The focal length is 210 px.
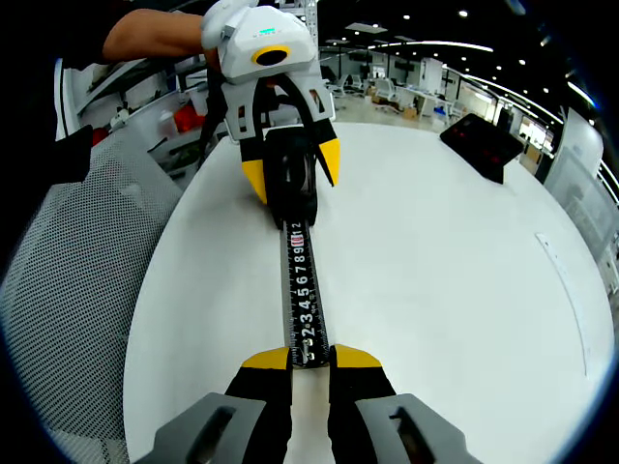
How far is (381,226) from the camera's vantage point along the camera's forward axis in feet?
0.66

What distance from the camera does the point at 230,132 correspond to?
0.532 ft

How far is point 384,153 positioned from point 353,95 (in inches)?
203.28

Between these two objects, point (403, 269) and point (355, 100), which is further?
point (355, 100)

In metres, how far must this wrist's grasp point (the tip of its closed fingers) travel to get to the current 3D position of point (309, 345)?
0.01

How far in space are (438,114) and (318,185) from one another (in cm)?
487.5

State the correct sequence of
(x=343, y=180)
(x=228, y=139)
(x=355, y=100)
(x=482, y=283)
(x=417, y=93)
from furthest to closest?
1. (x=355, y=100)
2. (x=417, y=93)
3. (x=228, y=139)
4. (x=343, y=180)
5. (x=482, y=283)

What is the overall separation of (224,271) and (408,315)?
0.16 meters

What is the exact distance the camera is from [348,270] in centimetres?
17.0

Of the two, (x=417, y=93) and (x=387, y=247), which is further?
(x=417, y=93)

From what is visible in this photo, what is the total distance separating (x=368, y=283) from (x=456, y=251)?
0.11 meters

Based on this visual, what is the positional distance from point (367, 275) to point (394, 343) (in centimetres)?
6.1

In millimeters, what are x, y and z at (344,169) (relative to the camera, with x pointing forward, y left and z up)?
(278, -48, 110)

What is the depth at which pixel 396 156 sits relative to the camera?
0.32 metres

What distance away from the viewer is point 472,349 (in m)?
0.11

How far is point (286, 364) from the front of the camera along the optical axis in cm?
8.2

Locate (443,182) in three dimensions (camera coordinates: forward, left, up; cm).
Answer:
(26.5, -20.8, 10.1)

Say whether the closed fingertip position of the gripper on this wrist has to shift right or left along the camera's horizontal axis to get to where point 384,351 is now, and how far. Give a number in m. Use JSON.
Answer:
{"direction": "right", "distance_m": 0.047}

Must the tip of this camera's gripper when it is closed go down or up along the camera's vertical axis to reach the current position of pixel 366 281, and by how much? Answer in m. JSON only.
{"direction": "up", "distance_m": 0.032}

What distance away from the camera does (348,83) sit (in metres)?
3.91

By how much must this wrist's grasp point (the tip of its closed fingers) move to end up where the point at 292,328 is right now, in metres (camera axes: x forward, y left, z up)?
(0.000, 0.017, 0.008)

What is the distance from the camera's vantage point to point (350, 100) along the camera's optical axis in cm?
374.8

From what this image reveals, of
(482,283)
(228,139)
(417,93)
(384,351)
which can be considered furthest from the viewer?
(417,93)

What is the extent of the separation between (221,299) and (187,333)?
4.2cm

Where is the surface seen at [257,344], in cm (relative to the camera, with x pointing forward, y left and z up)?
(13.0, 3.8, -7.0)

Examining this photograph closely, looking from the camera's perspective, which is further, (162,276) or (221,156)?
(221,156)

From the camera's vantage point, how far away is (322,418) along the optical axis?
95 mm
